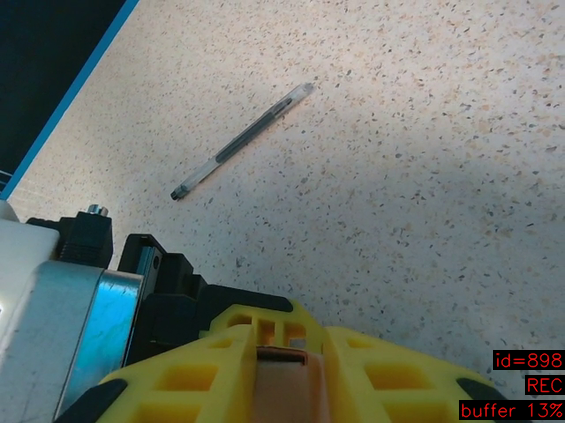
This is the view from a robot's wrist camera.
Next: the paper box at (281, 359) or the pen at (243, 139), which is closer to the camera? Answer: The paper box
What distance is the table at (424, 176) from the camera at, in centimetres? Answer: 19.0 cm
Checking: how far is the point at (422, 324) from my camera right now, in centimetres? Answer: 16.7 cm
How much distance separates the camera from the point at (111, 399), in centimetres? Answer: 5.8 cm
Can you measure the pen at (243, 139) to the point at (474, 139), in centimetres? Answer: 16.2 cm
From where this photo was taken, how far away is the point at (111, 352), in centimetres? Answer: 10.2 cm
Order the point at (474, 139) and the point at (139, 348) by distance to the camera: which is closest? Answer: The point at (139, 348)
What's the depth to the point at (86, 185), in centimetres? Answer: 40.6 cm
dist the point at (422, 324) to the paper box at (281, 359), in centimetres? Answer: 9.8 cm
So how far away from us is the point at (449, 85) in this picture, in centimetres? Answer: 19.9 cm
